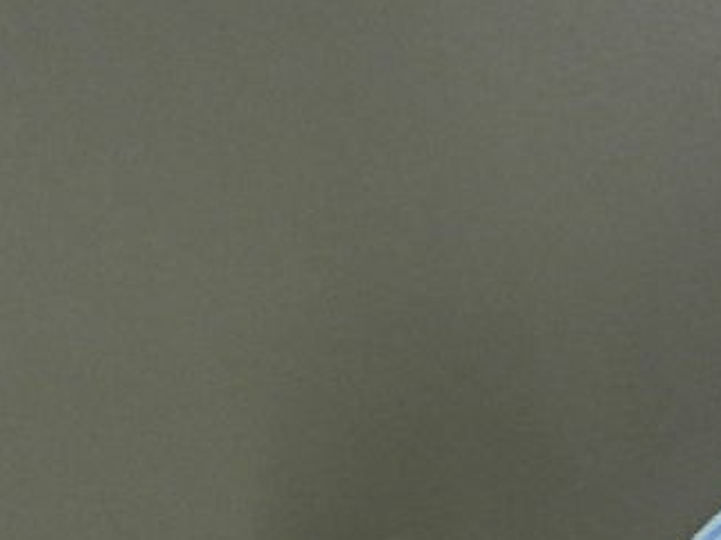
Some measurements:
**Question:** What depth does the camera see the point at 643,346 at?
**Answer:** ~17.3 centimeters

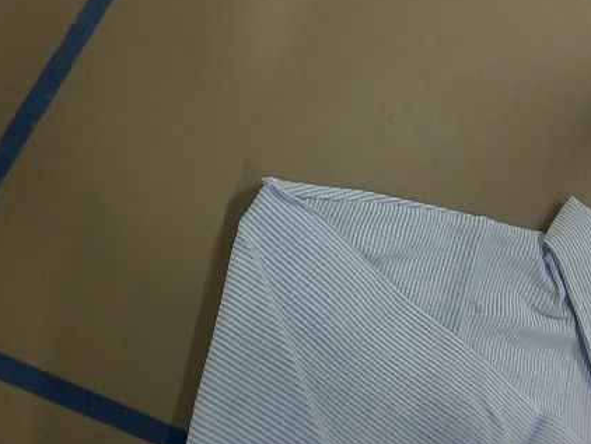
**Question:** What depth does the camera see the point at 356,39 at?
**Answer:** ~38.5 centimeters

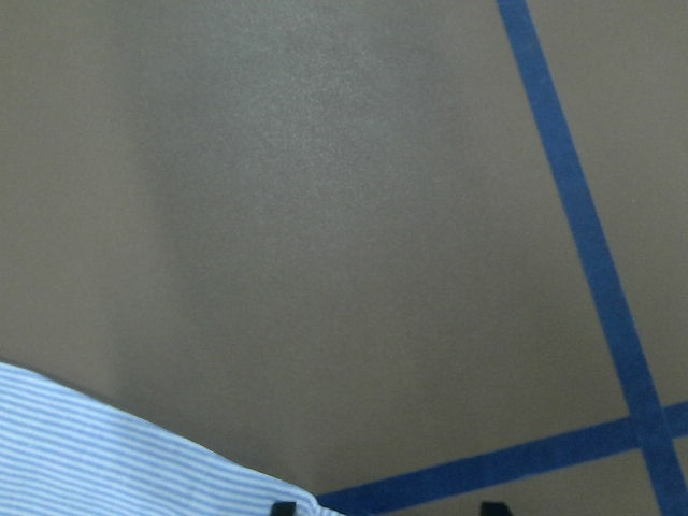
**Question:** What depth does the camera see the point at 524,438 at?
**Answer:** ~15.7 centimeters

